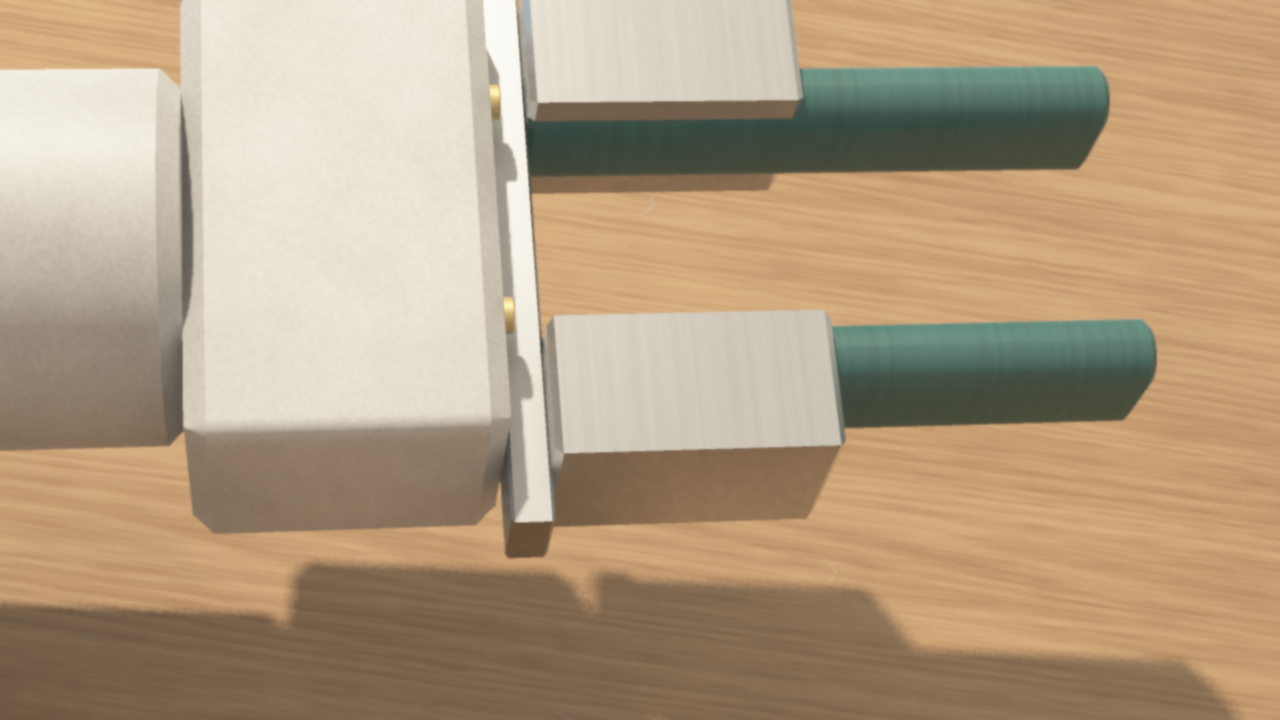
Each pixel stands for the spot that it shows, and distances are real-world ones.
what is distance between the point at <333, 208> and the point at <93, 192>
Answer:
That's roughly 3.3 cm.
Quick one: depth of the point at <1075, 91>?
Answer:
The point at <1075, 91> sits about 38.3 cm away.
How far away does the point at <203, 176> sit from the point where this was shot?
Answer:
Maybe 35.0 cm.
Estimate the true distance between the point at <1083, 344> and the point at <705, 368>.
Answer:
Roughly 5.6 cm.
From the camera, how far is the point at <333, 208>?
Answer:
Depth: 35.1 cm.
dist the point at <1075, 91> to the point at <528, 218>?
Answer:
8.5 cm
Tell me the distance between the camera and the point at <528, 218>.
Answer:
Roughly 36.7 cm from the viewpoint.
Distance of the point at <1083, 344> from camera < 50 cm?
Answer:
Yes.
